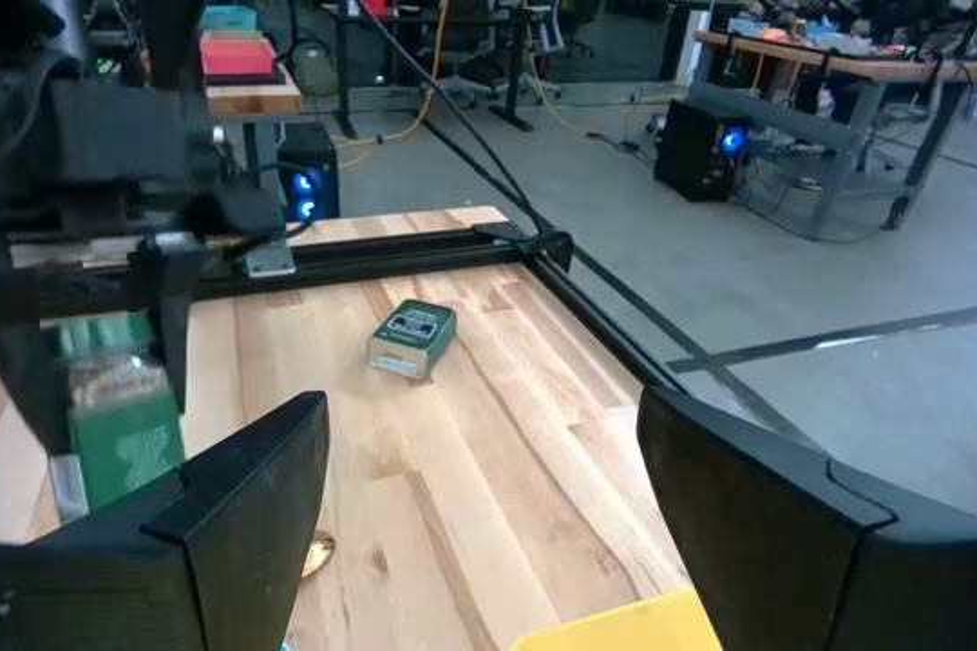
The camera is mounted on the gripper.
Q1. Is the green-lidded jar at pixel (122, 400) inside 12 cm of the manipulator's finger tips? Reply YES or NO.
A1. NO

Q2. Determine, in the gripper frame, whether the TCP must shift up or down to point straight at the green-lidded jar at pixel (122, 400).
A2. Down

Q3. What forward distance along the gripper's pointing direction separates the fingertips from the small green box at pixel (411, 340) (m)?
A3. 0.398 m

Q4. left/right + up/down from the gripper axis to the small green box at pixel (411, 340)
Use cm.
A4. Left: 3.9 cm / down: 14.7 cm

